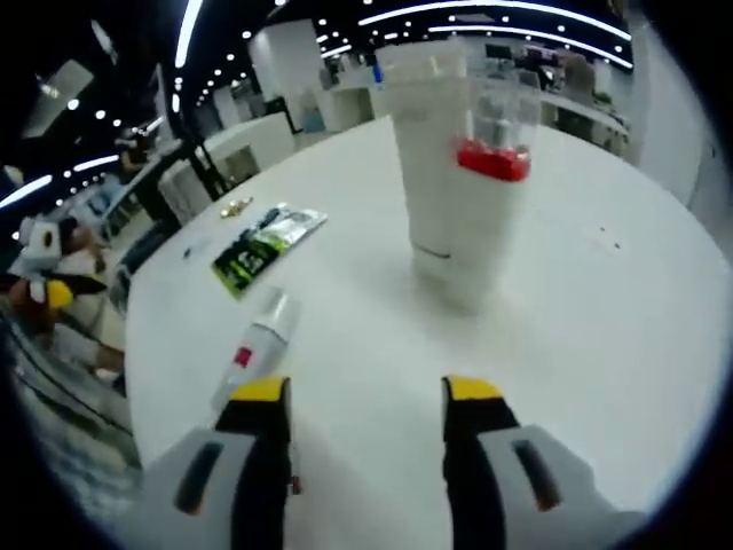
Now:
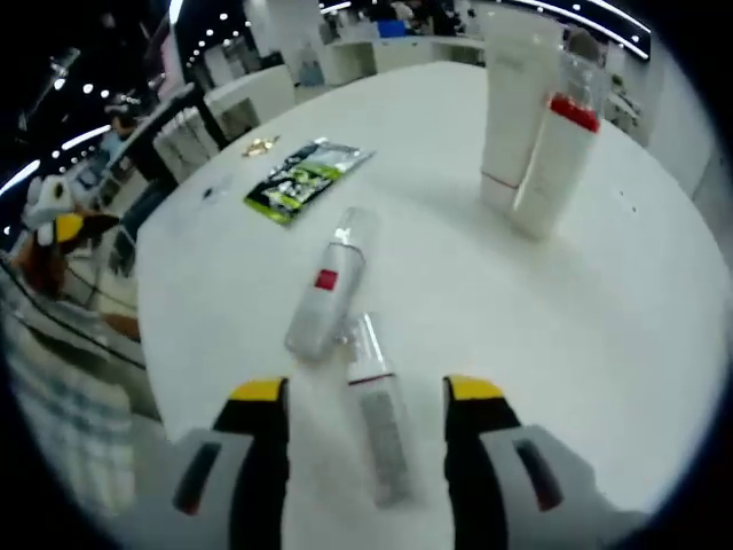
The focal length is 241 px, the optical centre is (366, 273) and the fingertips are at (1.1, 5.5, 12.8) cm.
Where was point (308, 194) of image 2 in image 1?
[258, 266]
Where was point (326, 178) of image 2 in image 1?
[276, 249]
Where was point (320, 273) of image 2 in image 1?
[239, 350]
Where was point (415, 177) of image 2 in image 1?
[357, 246]
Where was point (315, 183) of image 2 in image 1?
[265, 255]
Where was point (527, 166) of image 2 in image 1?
[451, 232]
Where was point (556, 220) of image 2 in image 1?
[491, 285]
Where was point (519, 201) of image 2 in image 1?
[451, 270]
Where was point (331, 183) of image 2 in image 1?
[280, 254]
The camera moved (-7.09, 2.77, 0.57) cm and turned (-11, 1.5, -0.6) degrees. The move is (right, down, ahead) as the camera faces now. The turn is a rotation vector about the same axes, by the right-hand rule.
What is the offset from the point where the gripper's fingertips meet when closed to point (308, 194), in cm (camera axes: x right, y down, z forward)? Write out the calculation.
Match in image 1: (258, 266)
Lens distortion: too large to triangulate
Depth by eye ≈ 25.2 cm
Right of the camera ≈ -6.5 cm
Down from the camera ≈ -8.8 cm
From the fingertips = (right, down, depth) - fingertips = (-6.5, -8.8, 25.2) - (1.1, 5.5, 12.8) = (-7.6, -14.3, 12.4) cm
Between the fingers? no
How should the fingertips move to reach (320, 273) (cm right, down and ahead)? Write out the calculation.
Match in image 1: (239, 350)
Lens distortion: too large to triangulate
Depth by eye ≈ 16.0 cm
Right of the camera = (x - centre x) · depth / focal length = (320 - 366) · 16.0 / 241 = -3.1 cm
Down from the camera = (y - centre y) · depth / focal length = (273 - 273) · 16.0 / 241 = 0.0 cm
From the fingertips = (right, down, depth) - fingertips = (-3.1, 0.0, 16.0) - (1.1, 5.5, 12.8) = (-4.2, -5.5, 3.2) cm
Between the fingers? no
